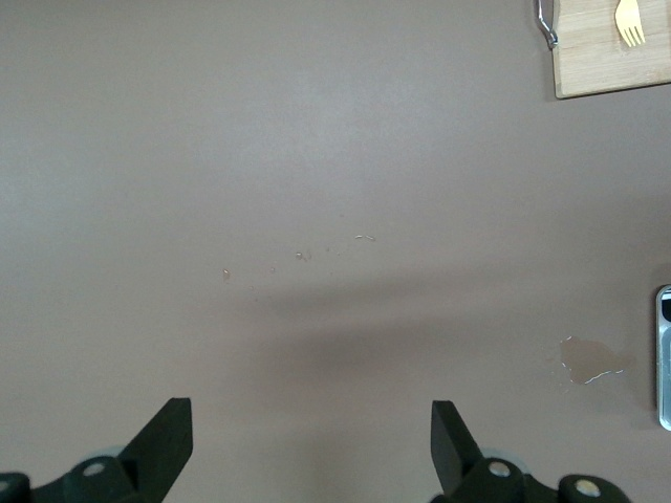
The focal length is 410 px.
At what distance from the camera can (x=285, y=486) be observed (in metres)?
0.60

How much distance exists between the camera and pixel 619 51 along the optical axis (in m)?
0.49

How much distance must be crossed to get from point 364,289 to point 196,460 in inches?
14.06

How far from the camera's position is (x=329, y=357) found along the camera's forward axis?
56.5cm

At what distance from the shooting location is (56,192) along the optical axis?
54.4 centimetres

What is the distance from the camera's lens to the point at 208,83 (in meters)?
0.52

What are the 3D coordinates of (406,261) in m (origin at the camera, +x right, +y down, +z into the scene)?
(0.090, 0.007, 0.541)

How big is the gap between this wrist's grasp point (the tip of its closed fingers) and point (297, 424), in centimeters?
45.7

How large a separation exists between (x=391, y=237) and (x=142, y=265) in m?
0.34

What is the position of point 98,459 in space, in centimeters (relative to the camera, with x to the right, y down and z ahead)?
(-6.5, 5.5, 10.9)

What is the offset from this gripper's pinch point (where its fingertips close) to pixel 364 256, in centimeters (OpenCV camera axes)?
(4.4, -6.2, 37.8)

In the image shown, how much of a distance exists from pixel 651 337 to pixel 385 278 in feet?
1.21

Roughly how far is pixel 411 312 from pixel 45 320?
1.690 feet

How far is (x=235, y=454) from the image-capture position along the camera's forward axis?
59.1 centimetres

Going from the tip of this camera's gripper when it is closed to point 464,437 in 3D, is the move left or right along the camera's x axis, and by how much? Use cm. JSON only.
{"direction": "right", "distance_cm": 4.8}

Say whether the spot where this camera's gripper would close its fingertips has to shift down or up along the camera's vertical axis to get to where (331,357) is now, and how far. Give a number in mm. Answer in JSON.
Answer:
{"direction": "down", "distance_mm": 79}

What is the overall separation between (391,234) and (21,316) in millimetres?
534

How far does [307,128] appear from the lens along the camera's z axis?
1.706 ft

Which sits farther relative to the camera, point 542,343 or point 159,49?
point 542,343

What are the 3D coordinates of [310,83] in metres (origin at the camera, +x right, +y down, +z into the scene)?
(-0.035, -0.218, 0.512)

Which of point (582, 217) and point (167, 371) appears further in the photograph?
point (167, 371)

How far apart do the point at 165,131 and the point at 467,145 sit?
39.0 cm

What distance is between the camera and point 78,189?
0.54 meters

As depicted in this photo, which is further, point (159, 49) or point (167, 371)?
point (167, 371)

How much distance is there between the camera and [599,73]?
494 mm
